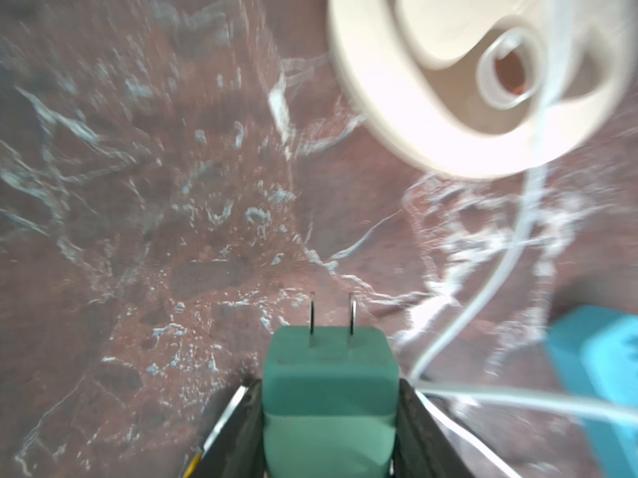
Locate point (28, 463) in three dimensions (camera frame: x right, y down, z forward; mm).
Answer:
(-176, 128, 169)

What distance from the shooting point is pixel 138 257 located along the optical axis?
17.7 cm

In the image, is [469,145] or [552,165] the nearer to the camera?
[469,145]

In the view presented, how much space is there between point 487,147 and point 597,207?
4.47 inches

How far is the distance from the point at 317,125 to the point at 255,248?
0.296 feet

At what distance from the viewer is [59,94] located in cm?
17.8

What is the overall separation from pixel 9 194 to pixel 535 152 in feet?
1.116

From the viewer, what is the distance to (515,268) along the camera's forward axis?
19.2cm

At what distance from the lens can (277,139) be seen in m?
0.185

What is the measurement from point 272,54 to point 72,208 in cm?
16.1

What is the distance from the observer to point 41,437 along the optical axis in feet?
0.559

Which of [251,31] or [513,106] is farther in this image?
[251,31]

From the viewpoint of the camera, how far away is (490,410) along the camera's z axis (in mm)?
187

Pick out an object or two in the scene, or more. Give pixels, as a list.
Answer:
- green two-pronged plug adapter [329,359]

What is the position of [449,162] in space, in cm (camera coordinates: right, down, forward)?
(8.6, -4.7, 17.2)

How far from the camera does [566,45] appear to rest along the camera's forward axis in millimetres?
171

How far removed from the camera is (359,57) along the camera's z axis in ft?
0.551
